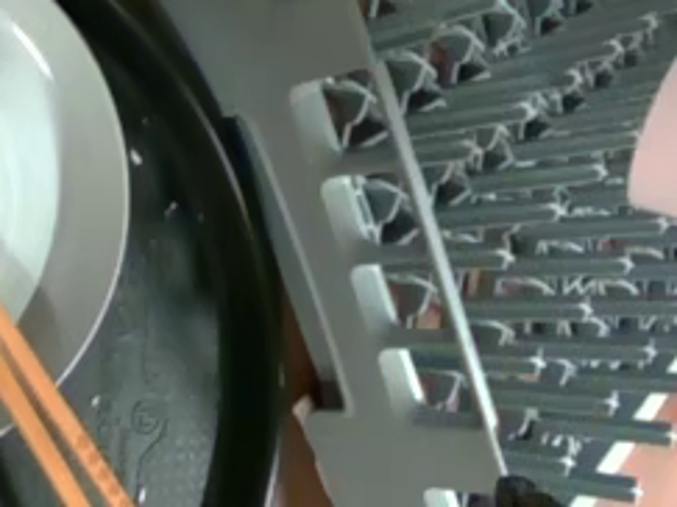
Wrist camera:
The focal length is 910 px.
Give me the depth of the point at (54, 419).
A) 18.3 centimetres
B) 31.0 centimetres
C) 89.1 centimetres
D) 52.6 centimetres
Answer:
B)
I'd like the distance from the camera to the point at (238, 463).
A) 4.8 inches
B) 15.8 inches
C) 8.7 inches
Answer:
B)
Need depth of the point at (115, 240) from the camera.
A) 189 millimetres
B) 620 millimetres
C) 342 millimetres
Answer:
C)
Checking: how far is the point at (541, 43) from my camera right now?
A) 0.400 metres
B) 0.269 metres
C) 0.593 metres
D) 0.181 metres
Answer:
C)
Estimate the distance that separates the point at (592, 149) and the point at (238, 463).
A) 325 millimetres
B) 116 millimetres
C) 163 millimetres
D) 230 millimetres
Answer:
A)
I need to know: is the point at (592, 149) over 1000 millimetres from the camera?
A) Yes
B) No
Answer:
B)
